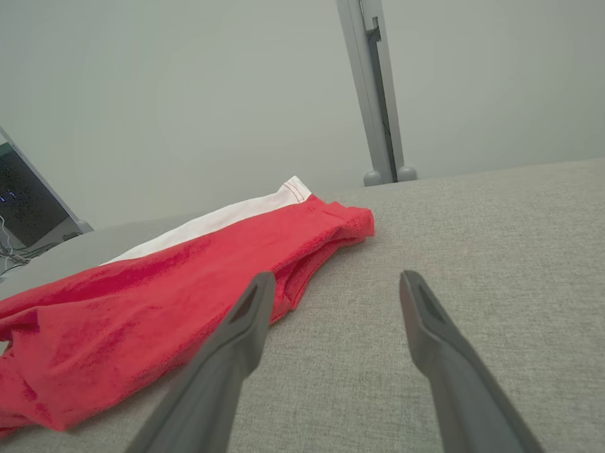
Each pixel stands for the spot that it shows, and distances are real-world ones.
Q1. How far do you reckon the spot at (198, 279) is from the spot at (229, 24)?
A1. approx. 54.4 cm

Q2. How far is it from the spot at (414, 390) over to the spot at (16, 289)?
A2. approx. 53.3 cm

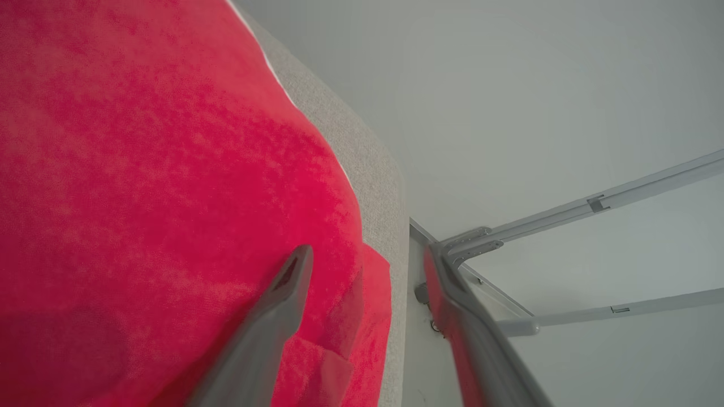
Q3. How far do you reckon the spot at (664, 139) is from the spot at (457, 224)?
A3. approx. 45.0 cm

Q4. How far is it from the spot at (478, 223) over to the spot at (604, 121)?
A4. approx. 34.8 cm

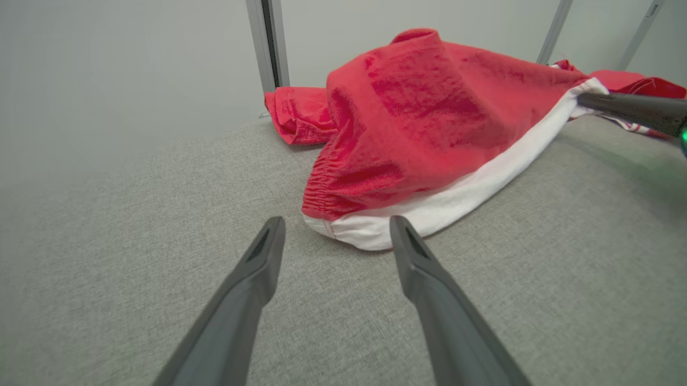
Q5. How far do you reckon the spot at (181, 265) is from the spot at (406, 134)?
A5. approx. 15.1 cm

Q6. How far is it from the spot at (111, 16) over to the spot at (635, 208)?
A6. approx. 73.7 cm

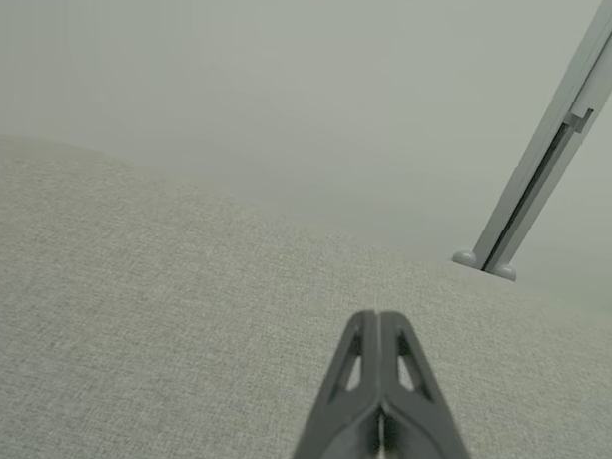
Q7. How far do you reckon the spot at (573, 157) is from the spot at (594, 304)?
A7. approx. 27.2 cm

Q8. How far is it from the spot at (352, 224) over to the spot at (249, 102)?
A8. approx. 23.2 cm

